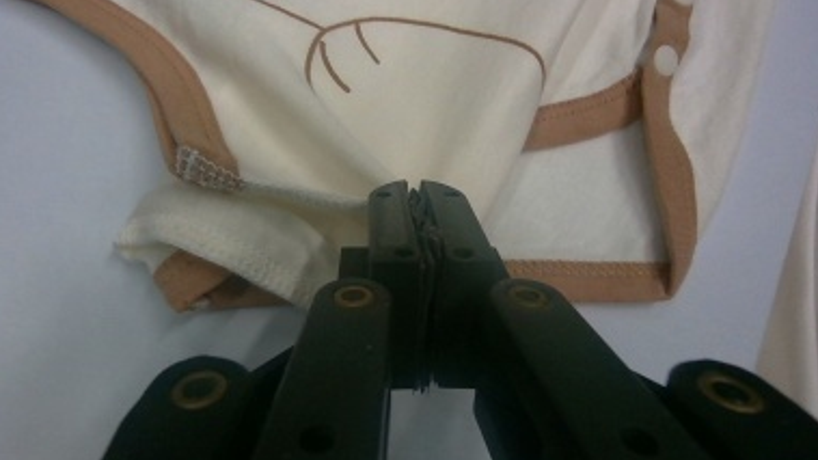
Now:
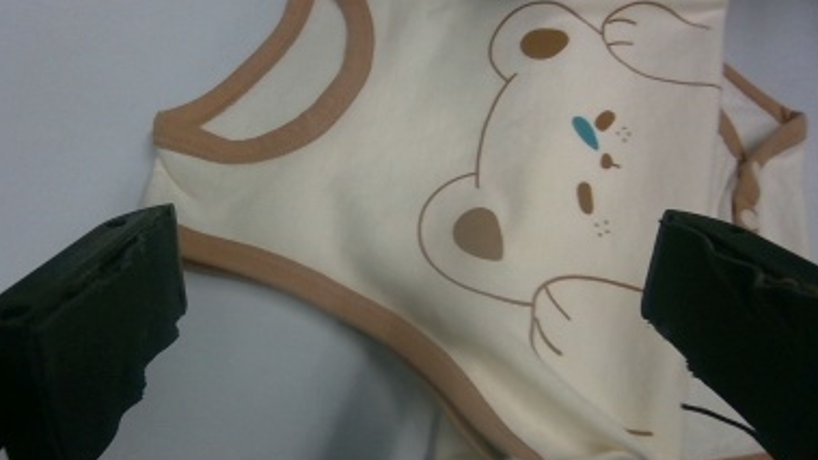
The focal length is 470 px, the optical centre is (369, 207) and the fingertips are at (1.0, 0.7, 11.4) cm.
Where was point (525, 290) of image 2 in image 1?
[324, 16]
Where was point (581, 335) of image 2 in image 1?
[387, 80]
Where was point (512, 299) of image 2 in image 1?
[298, 15]
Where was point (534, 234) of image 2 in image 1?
out of view
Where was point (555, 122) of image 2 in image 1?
out of view
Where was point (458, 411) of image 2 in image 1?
[162, 109]
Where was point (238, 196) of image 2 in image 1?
out of view
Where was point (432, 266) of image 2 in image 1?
out of view
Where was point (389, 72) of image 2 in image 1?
out of view
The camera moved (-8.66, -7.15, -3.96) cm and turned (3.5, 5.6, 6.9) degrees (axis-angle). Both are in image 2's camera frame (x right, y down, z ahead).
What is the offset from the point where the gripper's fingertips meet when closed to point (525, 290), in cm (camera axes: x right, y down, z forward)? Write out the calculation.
In image 1: (324, 16)
Lens distortion: small
Without the rotation = (324, 16) rotated by (-3.5, -5.6, -6.9) degrees = (258, 55)
Shift in x = 258 − 525 = -267 px
Pixels from centre = 258 − 369 = -111 px
Depth = (focal length × move right − pixels from centre × move ahead) / shift = (470 × (-8.66) − (-111) × (-3.96)) / (-267) = (-4070.2 − 439.56) / (-267) = -4509.76 / (-267) = 16.9 cm
Right of the camera = (x − centre x) × depth / focal length = (525 − 369) × 16.9 / 470 = 5.6 cm
Down from the camera = (y − centre y) × depth / focal length = (290 − 207) × 16.9 / 470 = 3.0 cm
From the fingertips = (right, down, depth) − fingertips = (5.6, 3.0, 16.9) − (1.0, 0.7, 11.4) = (4.6, 2.3, 5.5) cm
Between the fingers? no
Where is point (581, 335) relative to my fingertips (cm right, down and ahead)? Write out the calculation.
In image 1: (387, 80)
Lens distortion: small
Without the rotation = (387, 80) rotated by (-3.5, -5.6, -6.9) degrees = (328, 112)
Shift in x = 328 − 581 = -253 px
Pixels from centre = 328 − 369 = -41 px
Depth = (focal length × move right − pixels from centre × move ahead) / shift = (470 × (-8.66) − (-41) × (-3.96)) / (-253) = (-4070.2 − 162.36) / (-253) = -4232.56 / (-253) = 16.7 cm
Right of the camera = (x − centre x) × depth / focal length = (581 − 369) × 16.7 / 470 = 7.5 cm
Down from the camera = (y − centre y) × depth / focal length = (335 − 207) × 16.7 / 470 = 4.5 cm
From the fingertips = (right, down, depth) − fingertips = (7.5, 4.5, 16.7) − (1.0, 0.7, 11.4) = (6.5, 3.8, 5.3) cm
Between the fingers? no
